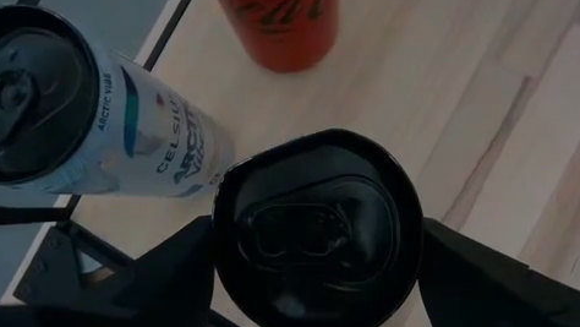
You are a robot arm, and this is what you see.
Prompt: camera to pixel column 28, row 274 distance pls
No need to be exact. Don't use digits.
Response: Two hundred ninety-eight millimetres

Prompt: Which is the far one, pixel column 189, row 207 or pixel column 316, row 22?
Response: Pixel column 189, row 207

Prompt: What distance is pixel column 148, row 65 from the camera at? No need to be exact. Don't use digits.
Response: Three hundred six millimetres

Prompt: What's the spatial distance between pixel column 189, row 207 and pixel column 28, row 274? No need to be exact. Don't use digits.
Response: One hundred forty-six millimetres

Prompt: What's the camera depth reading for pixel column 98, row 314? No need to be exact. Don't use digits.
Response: Forty-nine millimetres

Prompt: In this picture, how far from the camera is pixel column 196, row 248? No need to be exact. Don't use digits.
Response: Eighty-two millimetres

